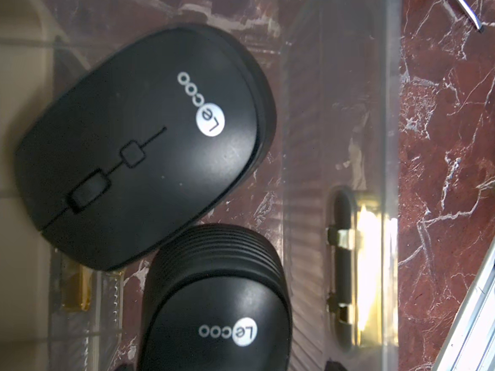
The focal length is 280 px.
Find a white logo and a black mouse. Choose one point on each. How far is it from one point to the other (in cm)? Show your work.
White logo: pixel (211, 121), depth ≈ 9.1 cm
Black mouse: pixel (141, 147), depth ≈ 9.0 cm
Gap in the image plane ≈ 2.4 cm
Depth gap = 9.1 - 9.0 = 0.1 cm
Total distance = √(gap in the image plane² + depth gap²) = √(2.4² + 0.1²) = 2.4 cm
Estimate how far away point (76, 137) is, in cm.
9.1
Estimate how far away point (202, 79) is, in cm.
8.9
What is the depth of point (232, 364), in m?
0.10
